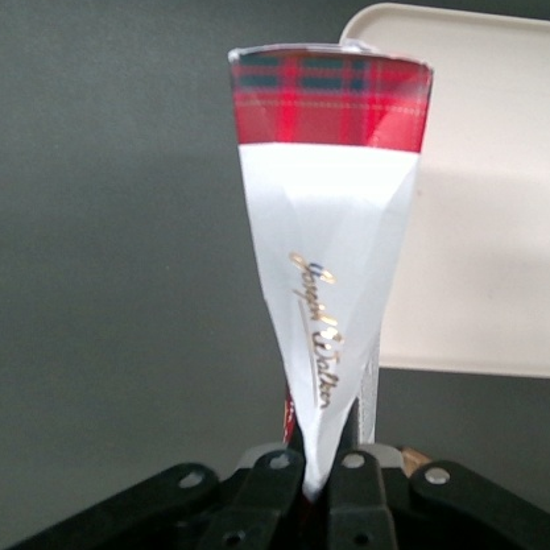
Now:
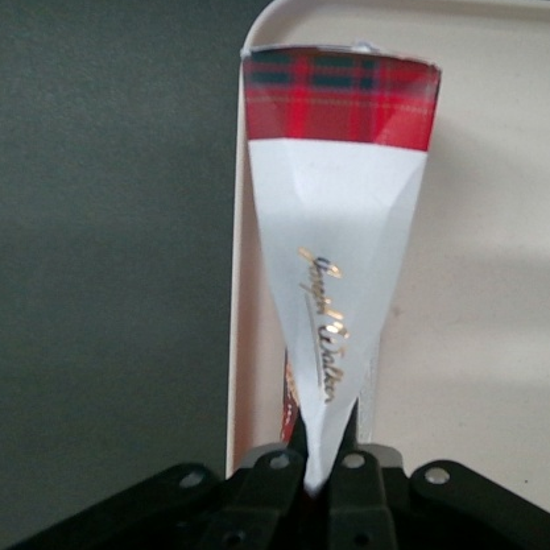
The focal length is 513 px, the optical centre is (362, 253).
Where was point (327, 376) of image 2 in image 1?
moved
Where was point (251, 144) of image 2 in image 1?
moved
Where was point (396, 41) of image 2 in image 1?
[425, 36]
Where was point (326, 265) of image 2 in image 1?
moved
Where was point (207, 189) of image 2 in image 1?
hidden
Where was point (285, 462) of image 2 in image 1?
on the gripper
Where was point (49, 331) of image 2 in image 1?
[217, 200]
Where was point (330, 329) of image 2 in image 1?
moved
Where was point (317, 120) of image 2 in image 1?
moved
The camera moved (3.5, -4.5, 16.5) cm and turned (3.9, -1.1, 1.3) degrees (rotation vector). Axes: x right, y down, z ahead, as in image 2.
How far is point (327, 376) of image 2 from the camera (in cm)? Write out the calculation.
Same point in image 1: it moved, so can't triangulate
Estimated depth ≈ 11.6 cm
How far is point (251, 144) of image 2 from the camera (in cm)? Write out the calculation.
Same point in image 1: it moved, so can't triangulate
Estimated depth ≈ 12.0 cm
